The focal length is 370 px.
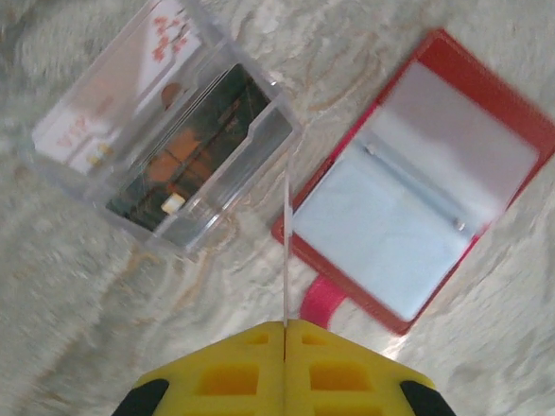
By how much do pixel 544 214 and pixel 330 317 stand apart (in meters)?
0.15

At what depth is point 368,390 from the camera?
0.06m

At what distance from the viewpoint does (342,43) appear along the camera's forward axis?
221 millimetres

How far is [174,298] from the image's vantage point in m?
0.23

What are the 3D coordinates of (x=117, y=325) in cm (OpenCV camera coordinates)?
(-9.8, 7.2, 22.6)

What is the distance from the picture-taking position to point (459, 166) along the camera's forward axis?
22.1 cm

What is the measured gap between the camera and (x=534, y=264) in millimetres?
230

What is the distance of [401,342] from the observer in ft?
0.75

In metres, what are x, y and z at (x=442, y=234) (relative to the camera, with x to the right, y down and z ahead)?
(0.097, 0.015, 0.218)

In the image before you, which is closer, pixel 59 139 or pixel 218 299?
pixel 59 139

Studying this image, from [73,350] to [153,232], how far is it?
0.323 feet

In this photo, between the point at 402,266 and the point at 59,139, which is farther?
the point at 402,266

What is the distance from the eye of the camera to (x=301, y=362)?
0.07 meters

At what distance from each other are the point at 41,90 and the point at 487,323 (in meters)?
0.31

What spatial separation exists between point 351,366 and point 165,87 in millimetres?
157

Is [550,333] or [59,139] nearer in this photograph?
[59,139]

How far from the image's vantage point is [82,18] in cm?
21.7
